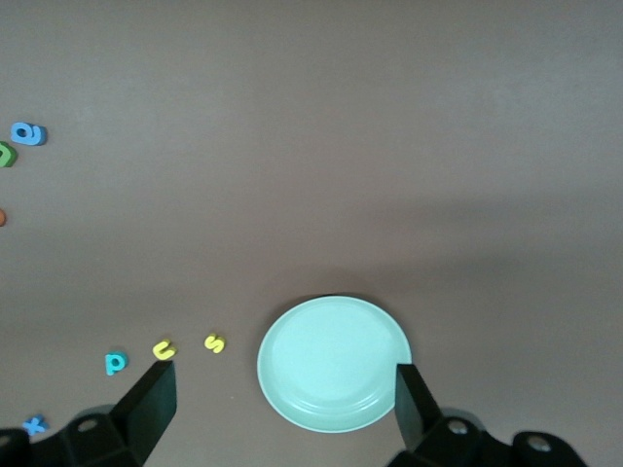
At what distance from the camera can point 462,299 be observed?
1.602 ft

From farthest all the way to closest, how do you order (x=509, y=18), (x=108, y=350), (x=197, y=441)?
(x=197, y=441) > (x=108, y=350) > (x=509, y=18)

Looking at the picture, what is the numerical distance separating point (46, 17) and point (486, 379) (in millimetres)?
697

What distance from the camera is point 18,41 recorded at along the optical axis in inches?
16.38

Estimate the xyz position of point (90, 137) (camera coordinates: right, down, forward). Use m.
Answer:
(-0.263, -0.115, 0.440)

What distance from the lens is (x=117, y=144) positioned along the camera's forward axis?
442 mm

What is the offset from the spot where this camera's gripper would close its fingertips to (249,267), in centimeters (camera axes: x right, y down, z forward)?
(-7.0, -1.9, 31.3)

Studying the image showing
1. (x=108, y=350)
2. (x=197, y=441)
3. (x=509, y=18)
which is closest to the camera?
(x=509, y=18)

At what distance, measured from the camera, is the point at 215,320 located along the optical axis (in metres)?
0.49

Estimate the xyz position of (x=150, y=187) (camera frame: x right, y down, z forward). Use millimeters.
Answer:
(-197, -58, 453)

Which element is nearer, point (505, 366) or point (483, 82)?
point (483, 82)

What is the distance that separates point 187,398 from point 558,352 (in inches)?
20.14

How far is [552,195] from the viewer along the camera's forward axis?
0.46 m

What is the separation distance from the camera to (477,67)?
0.43 m

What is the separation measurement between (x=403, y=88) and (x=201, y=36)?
0.23 metres

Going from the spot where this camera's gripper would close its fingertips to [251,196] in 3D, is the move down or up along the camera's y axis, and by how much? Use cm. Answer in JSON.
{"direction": "up", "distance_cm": 10.7}

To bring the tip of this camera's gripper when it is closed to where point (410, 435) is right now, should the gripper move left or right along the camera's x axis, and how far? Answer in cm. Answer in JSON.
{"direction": "right", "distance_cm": 4.3}

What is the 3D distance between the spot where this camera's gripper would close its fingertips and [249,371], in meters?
0.38

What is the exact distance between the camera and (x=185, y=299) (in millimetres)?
486

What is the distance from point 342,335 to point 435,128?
0.927 ft

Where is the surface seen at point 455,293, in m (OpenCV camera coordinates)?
(0.183, 0.076, 0.487)

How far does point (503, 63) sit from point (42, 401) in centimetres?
73.6

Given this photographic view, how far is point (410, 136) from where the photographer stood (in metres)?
0.44

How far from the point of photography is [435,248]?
0.47 metres

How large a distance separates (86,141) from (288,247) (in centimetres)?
27.0

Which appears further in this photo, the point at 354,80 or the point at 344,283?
the point at 344,283
